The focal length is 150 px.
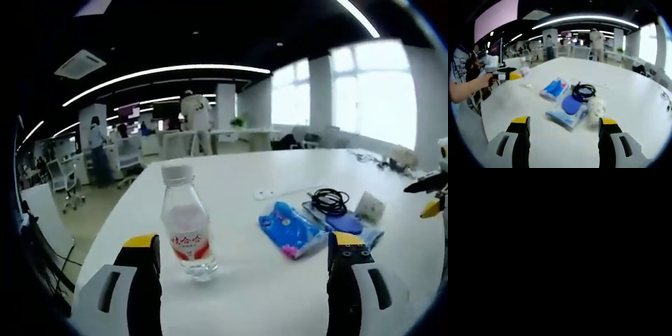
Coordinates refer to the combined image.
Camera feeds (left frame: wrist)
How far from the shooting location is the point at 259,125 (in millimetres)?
4918

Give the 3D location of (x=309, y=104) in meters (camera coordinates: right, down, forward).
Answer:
(1.556, -1.504, 2.794)

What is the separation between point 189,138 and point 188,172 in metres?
1.492

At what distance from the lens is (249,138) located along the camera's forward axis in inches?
142.40

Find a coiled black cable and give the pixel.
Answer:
[329, 201]

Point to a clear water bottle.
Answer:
[188,221]

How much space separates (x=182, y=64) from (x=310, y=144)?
3734 millimetres

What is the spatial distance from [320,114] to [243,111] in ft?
12.800

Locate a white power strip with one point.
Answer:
(280, 191)

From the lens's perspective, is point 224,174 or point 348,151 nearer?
point 224,174

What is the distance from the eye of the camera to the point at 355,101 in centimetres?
176.0

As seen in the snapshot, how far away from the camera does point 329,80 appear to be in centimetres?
209.5

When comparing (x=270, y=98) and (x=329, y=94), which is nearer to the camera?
(x=329, y=94)

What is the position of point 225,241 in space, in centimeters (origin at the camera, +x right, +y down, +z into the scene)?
(-2.7, 13.1, 26.2)

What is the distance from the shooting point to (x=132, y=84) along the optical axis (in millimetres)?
3347

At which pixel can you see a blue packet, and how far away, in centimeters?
(292,230), 26.2 centimeters

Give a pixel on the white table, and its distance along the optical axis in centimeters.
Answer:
[245,171], 63.4 centimeters

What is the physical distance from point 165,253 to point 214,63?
4.547m

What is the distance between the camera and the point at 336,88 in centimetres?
206.2

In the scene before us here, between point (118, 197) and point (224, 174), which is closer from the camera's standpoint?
point (224, 174)

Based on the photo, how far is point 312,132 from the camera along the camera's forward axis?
2.884m

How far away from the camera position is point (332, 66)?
191.2 cm
